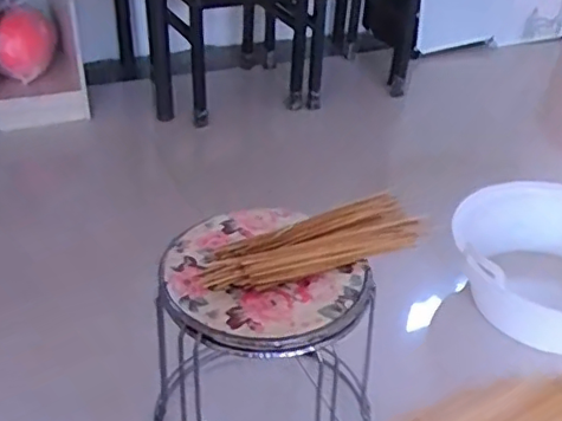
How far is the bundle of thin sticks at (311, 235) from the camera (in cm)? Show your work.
Edge pixels: (202, 285), (417, 218)
True size ≈ 32.0 cm
Size in the image = √((417 - 202)² + (285 - 218)²) = 225 px
Focal length ≈ 660 px
Distance from the camera = focal length · true size / size in the image = 660 · 32.0 / 225 = 93.9 cm
